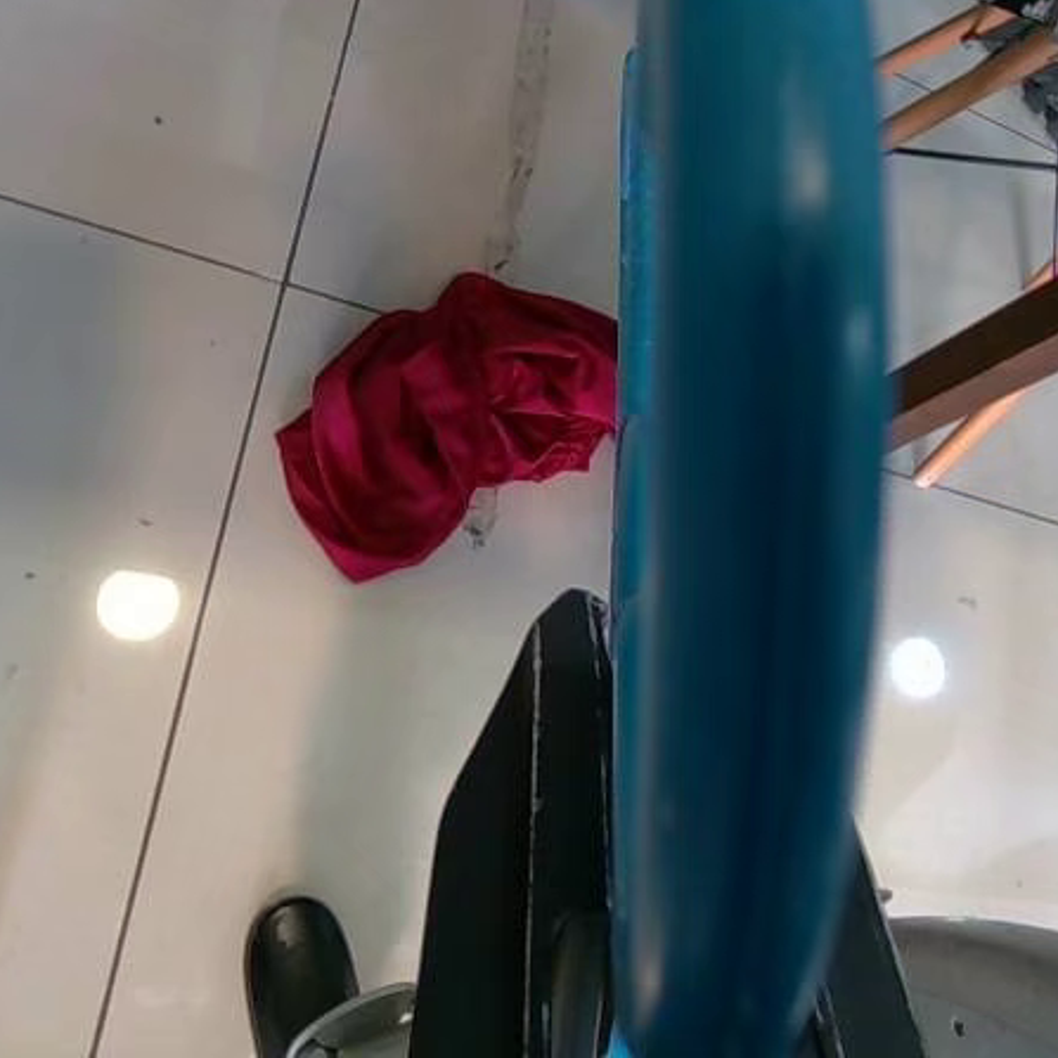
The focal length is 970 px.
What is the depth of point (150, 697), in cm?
66.6
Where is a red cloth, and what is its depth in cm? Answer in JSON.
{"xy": [486, 389], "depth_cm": 79.5}
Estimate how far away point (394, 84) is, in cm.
91.8
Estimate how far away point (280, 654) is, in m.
0.708
